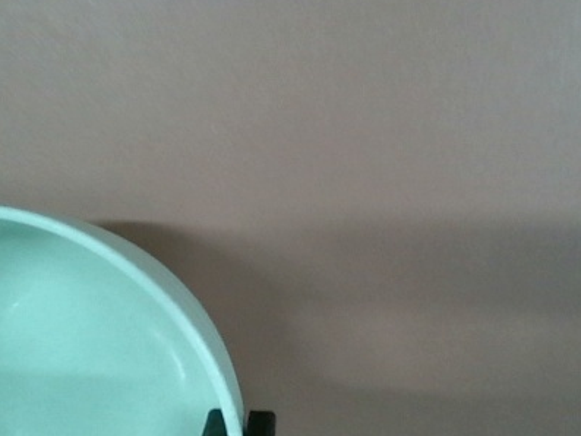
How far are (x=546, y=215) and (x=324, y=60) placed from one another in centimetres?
8.9

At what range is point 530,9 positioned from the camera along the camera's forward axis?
7.00 inches

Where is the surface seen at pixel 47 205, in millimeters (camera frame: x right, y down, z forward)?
(-82, -4, 189)

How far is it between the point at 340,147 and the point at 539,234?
0.073 m

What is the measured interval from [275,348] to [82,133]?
0.319 ft

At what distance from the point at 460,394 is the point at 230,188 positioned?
0.355ft

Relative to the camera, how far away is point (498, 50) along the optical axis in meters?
0.180

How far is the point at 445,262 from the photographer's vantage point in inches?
7.52

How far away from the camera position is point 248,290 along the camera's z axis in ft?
0.634

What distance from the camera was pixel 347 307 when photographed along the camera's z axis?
7.64 inches

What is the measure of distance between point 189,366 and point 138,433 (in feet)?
0.111

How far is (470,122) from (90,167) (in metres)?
0.125

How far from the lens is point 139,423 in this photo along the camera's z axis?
19.4 centimetres

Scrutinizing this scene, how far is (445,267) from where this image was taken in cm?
19.1

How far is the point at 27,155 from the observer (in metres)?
0.187

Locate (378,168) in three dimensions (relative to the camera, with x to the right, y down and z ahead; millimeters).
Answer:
(29, -16, 186)

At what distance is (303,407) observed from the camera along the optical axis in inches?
7.87

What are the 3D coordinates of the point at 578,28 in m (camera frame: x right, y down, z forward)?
(0.090, -0.059, 0.179)
